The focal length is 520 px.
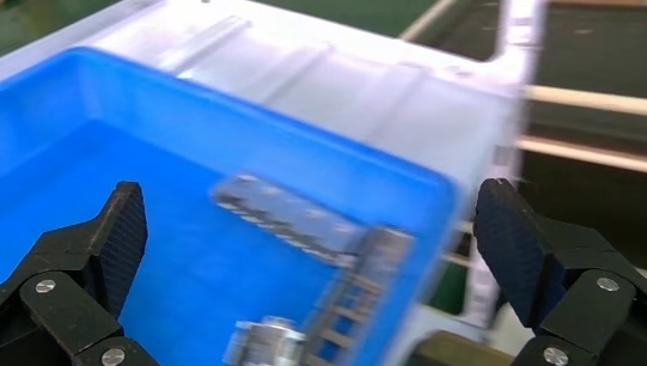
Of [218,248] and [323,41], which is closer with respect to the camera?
[218,248]

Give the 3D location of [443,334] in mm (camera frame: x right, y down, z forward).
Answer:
(148, 190, 673)

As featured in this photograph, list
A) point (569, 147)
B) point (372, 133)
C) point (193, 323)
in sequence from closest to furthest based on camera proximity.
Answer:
point (193, 323) < point (372, 133) < point (569, 147)

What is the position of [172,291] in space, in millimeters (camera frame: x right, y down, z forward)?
(-108, 77, 366)

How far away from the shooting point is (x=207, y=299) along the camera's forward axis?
1.185ft

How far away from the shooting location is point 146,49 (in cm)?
64.7

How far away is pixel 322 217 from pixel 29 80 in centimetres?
29.3

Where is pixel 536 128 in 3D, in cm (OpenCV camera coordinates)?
(42.1, -10.9, 107.3)

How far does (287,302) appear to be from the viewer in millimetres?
359

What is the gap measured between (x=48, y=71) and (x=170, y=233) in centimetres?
20.4

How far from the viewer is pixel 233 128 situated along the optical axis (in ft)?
1.39

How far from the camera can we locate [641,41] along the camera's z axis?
49.18 inches

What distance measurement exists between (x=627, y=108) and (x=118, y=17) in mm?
878

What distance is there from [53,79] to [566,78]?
3.343ft

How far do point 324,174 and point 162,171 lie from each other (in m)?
0.16

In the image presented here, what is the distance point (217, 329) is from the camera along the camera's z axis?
0.34 metres

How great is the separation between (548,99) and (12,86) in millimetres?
932

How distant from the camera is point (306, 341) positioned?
12.56 inches

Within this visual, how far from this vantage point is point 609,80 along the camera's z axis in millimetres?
1118

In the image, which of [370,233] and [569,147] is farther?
[569,147]

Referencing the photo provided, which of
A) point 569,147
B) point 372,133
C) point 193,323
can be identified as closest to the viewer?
point 193,323

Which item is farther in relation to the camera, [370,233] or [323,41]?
[323,41]

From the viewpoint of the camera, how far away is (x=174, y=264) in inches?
15.12
